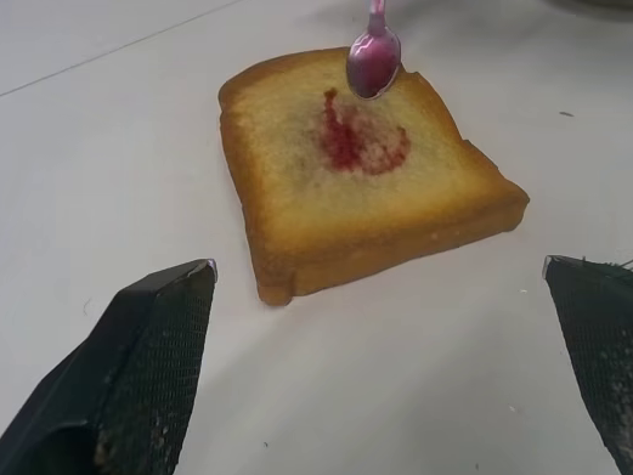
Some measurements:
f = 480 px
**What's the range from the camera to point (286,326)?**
177 mm.

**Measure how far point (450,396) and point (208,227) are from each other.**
120 mm.

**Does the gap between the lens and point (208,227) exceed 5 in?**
Yes.

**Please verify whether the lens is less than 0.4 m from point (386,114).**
Yes.

